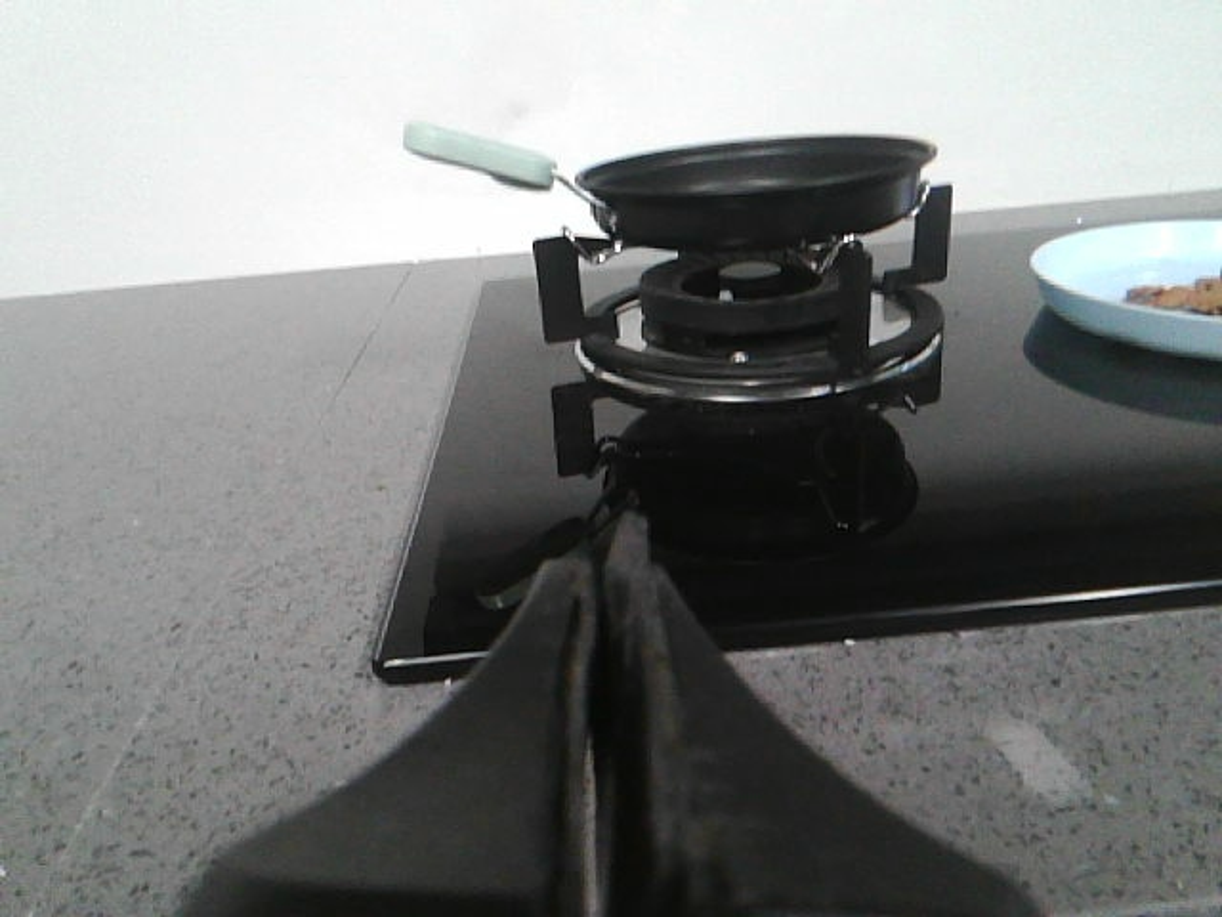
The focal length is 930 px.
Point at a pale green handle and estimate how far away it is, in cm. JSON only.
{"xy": [524, 167], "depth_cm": 39.9}
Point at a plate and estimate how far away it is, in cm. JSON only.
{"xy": [1089, 268], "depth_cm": 49.6}
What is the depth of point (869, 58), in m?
0.69
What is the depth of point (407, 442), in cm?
40.2
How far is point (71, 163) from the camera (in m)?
0.68
